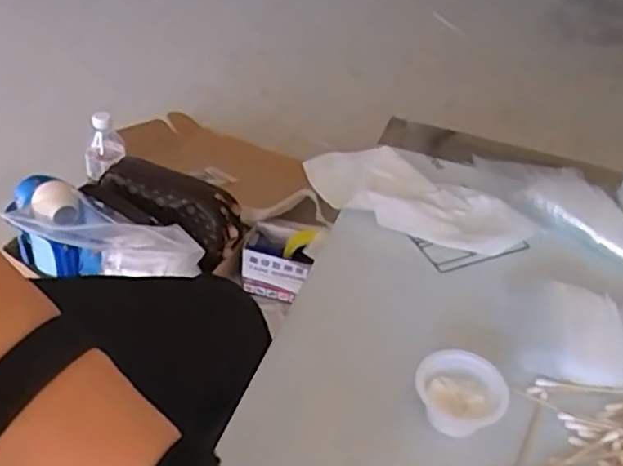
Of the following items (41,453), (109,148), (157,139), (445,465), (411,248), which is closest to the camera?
(41,453)

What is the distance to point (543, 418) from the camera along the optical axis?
416 millimetres

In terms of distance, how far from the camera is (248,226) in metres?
1.08

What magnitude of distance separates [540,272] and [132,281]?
304 mm

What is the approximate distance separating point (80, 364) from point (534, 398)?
0.962 feet

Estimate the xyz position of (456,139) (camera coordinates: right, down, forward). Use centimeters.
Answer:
(15.1, -9.8, 67.4)

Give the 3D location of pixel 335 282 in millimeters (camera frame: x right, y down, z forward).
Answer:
(22, 45, 590)

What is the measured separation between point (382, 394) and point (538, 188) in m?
0.23

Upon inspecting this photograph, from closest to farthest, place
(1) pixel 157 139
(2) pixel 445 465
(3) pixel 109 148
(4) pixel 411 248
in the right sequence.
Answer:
(2) pixel 445 465 < (4) pixel 411 248 < (3) pixel 109 148 < (1) pixel 157 139

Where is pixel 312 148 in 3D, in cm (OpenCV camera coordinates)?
(0.3, -23.1, 173.7)

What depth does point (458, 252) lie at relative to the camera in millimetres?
529

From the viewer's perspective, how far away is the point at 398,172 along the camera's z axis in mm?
583

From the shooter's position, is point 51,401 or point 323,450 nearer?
point 51,401

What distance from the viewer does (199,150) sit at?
140.5cm

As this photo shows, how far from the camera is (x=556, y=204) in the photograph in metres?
0.56

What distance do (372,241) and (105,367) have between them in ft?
1.05

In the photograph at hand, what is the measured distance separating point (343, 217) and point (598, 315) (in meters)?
0.21

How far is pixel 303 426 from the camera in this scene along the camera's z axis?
587 mm

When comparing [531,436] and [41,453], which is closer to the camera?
[41,453]

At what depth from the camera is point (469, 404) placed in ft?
1.31

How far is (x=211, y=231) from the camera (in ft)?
3.31

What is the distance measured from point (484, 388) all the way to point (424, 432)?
4.6cm

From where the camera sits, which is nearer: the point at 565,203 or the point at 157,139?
the point at 565,203
